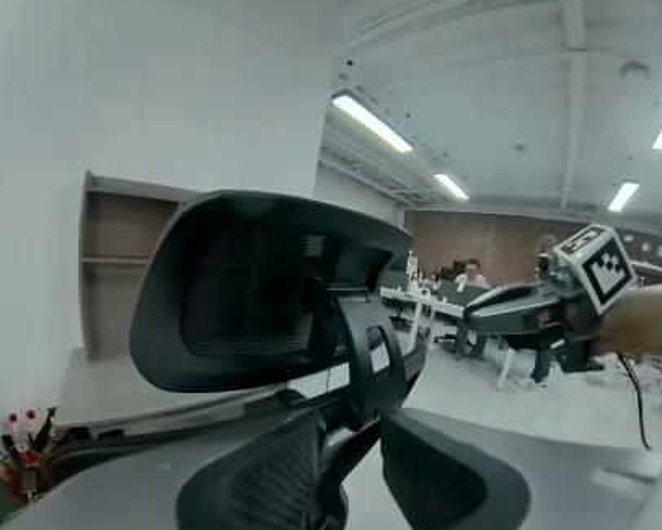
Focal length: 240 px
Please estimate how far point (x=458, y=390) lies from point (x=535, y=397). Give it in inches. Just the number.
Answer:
36.8
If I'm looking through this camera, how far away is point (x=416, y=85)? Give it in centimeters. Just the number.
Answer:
224.5
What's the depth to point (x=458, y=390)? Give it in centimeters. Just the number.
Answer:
212.7
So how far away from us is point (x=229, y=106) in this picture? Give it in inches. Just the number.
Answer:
38.8
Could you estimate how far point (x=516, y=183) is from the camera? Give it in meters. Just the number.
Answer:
3.885
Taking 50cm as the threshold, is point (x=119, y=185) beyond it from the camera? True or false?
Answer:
True
